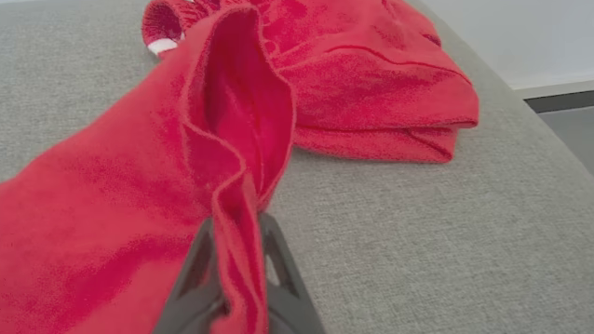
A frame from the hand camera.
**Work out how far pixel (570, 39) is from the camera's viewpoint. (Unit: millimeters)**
774 mm.

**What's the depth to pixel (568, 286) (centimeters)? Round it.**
20 cm.

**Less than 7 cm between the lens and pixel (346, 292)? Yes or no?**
No.

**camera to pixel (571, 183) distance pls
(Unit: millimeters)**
258 mm.

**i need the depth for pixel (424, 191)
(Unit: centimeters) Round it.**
23 cm.

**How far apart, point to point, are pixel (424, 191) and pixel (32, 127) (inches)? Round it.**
8 in.

